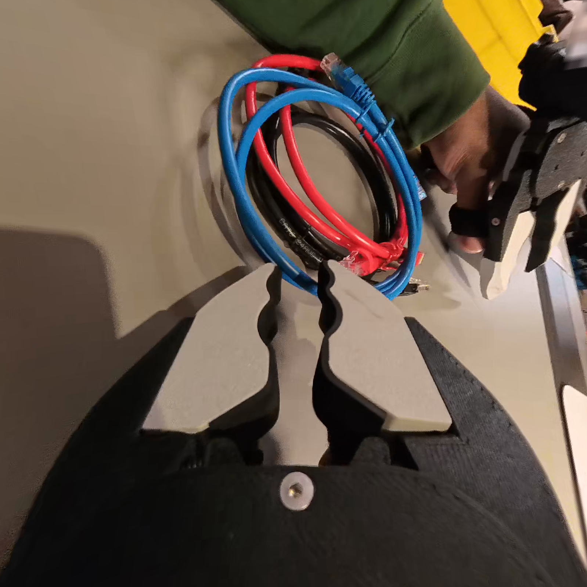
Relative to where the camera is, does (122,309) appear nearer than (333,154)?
Yes

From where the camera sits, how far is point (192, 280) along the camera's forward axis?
0.444ft

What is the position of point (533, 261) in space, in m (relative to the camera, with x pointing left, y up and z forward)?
(-0.231, 0.031, 0.277)

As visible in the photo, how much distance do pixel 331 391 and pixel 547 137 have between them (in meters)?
0.224

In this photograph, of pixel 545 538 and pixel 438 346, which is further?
pixel 438 346

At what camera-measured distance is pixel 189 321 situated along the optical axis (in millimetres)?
94

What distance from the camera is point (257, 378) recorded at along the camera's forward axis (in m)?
0.075

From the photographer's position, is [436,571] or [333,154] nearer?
[436,571]

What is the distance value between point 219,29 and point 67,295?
0.605ft

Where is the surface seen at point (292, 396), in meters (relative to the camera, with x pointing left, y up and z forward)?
(0.000, -0.051, 0.150)

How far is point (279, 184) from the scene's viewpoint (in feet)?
0.508

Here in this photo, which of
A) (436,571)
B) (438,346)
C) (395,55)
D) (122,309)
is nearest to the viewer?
(436,571)

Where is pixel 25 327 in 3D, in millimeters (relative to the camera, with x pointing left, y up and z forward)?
(88, -11, 100)

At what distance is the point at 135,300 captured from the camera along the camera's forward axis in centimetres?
12.1

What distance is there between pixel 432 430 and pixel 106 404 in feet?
0.240

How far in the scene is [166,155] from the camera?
143mm

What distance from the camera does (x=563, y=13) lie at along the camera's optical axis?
4.463 ft

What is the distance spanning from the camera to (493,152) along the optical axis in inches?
8.62

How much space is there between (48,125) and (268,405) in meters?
0.138

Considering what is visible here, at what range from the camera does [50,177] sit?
0.376 ft

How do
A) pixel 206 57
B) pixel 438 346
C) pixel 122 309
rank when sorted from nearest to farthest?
pixel 438 346, pixel 122 309, pixel 206 57

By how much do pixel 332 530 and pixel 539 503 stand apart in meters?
0.038

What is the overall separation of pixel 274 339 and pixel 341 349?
0.073m
